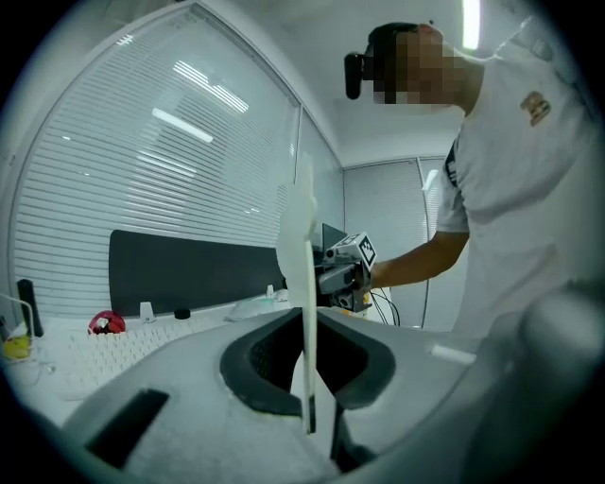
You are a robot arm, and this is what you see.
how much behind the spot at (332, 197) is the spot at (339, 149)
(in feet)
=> 1.2 feet
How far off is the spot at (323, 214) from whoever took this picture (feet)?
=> 4.8 feet
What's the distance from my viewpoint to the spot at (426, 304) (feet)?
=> 4.5 feet
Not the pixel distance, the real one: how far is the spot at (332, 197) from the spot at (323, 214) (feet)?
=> 1.2 feet
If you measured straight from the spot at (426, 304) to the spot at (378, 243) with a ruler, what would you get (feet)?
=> 3.4 feet
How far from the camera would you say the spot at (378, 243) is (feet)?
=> 5.9 feet
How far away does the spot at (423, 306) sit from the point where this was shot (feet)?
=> 4.6 feet
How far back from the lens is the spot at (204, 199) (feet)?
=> 1.6 feet
